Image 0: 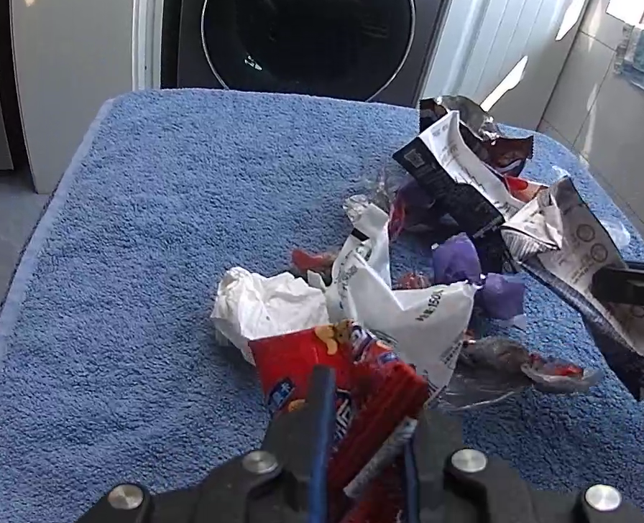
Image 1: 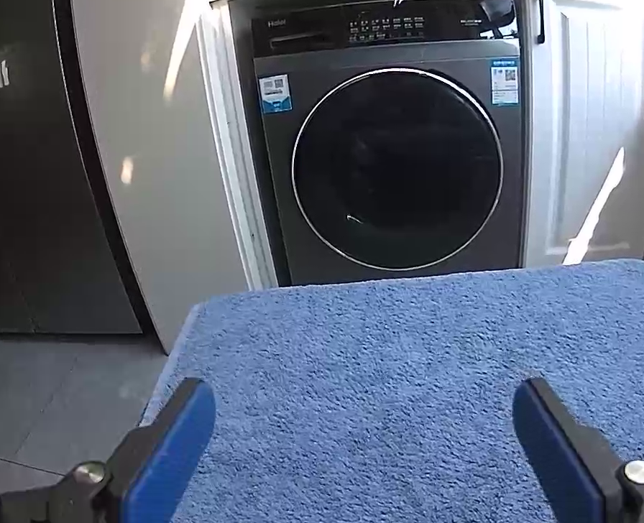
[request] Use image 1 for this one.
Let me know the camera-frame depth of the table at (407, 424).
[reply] 0.331 meters
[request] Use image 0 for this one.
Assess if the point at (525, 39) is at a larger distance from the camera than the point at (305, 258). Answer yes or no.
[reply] Yes
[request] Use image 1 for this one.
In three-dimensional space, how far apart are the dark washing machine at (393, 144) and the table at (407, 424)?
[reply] 0.732 meters
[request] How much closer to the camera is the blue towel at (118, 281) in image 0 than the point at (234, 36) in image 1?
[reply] 0.648 meters
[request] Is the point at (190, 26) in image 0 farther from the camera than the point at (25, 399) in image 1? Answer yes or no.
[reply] No
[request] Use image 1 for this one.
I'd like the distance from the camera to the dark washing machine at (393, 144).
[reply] 0.945 meters
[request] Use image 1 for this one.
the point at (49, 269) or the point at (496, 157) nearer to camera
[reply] The point at (496, 157)
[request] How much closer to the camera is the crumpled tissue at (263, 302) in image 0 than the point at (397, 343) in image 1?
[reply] 0.189 meters
